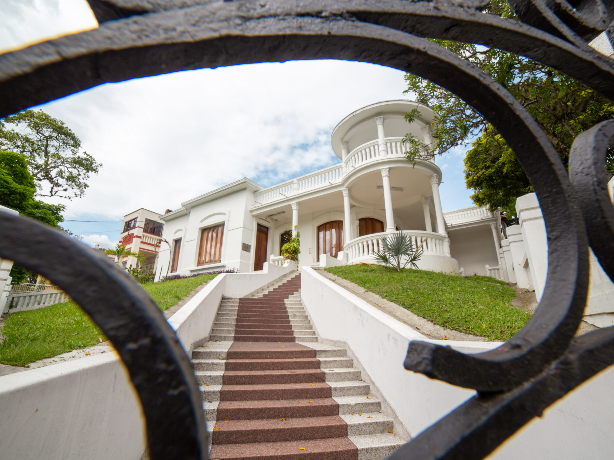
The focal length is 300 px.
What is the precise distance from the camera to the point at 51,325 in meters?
3.78

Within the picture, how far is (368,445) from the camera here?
2.84 metres

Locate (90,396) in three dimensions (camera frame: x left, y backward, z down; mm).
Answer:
(1332, -1898, 1025)

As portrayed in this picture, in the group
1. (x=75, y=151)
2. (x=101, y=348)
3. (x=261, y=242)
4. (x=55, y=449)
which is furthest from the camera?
(x=75, y=151)

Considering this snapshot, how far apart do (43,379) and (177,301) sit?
4.43 meters

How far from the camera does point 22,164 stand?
11.7m

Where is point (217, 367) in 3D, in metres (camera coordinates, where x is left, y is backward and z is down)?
(1.20, -4.13, 1.87)

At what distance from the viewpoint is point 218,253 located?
15.0m

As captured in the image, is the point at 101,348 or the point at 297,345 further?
the point at 297,345

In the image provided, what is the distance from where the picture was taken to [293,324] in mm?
6891

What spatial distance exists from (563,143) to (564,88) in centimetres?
378

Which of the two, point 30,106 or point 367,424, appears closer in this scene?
point 30,106

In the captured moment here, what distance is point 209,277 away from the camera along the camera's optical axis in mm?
9974

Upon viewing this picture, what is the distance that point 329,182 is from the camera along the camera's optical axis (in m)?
13.3

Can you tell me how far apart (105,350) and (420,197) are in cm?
1263

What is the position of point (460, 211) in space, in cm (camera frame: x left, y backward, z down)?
(-836, -1628, -99)

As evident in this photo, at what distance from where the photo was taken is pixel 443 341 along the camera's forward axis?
118 inches

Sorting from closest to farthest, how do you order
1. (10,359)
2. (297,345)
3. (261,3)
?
(261,3), (10,359), (297,345)

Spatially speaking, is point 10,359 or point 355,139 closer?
point 10,359

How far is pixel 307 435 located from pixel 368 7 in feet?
11.4

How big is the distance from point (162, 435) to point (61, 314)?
6307mm

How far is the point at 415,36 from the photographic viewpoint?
605 mm

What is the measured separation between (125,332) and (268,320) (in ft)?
22.7
